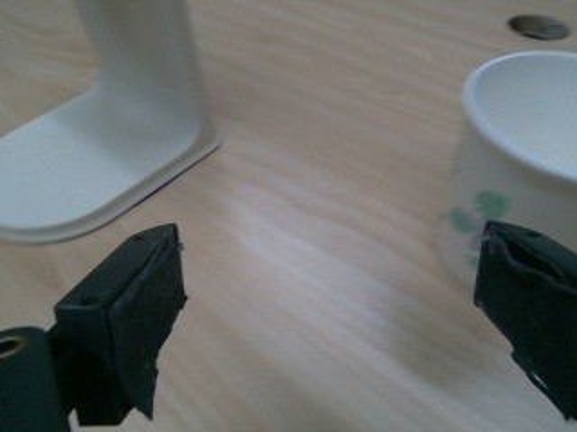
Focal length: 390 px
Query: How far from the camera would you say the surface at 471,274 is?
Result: Relative to the camera, the surface at 471,274 sits at a depth of 16.6 centimeters.
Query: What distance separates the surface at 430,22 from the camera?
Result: The camera sees the surface at 430,22 at a depth of 34.0 centimeters.
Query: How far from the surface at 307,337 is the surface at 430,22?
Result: The surface at 430,22 and the surface at 307,337 are 30.7 centimeters apart.
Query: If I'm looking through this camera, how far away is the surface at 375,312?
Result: The picture puts the surface at 375,312 at a depth of 16.6 centimeters.
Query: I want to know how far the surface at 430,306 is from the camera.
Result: The estimated depth of the surface at 430,306 from the camera is 16.7 centimeters.
